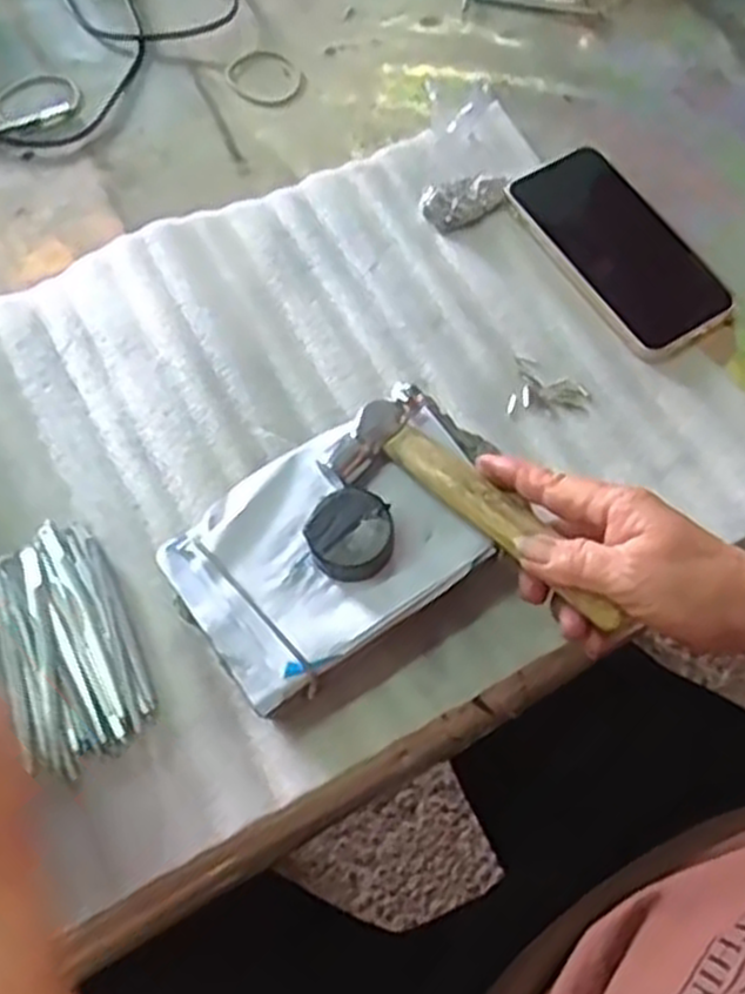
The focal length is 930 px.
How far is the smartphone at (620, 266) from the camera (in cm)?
56.6
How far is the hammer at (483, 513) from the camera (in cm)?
43.5
